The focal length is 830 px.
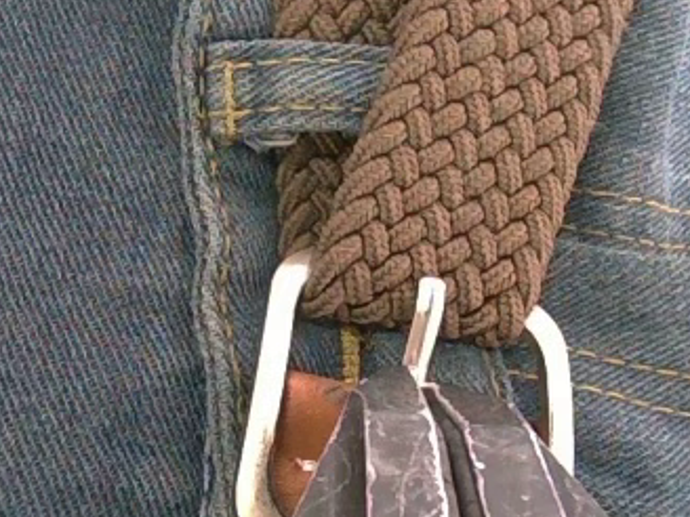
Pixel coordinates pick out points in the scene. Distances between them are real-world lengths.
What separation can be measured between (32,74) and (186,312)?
1.49 inches

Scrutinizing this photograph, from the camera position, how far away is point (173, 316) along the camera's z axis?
0.104 metres

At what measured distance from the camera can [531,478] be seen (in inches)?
2.86

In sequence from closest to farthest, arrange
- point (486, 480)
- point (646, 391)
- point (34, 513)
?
point (486, 480) → point (34, 513) → point (646, 391)

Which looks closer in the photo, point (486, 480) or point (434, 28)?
point (486, 480)

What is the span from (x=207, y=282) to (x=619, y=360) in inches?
2.34

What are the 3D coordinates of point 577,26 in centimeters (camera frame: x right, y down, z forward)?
(3.1, -3.0, 10.9)

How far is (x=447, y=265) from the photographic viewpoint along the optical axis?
0.332 ft

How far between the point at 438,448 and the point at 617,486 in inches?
1.73

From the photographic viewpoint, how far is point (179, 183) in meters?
0.110

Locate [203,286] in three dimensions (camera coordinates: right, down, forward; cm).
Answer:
(-1.8, 0.4, 10.4)

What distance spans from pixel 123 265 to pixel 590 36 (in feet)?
0.221

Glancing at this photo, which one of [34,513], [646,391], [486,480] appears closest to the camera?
[486,480]

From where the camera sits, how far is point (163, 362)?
4.04 inches

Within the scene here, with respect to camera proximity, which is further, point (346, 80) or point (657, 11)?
point (657, 11)

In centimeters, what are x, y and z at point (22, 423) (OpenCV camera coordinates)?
(-3.8, 1.9, 9.7)

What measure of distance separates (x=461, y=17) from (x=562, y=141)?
0.80 inches

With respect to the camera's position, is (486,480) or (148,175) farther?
(148,175)

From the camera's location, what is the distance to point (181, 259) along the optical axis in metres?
0.106

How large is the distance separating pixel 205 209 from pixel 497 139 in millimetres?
38

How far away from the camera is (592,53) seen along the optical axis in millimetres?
109

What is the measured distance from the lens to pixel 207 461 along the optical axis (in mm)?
101

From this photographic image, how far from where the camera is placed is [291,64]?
0.358 ft
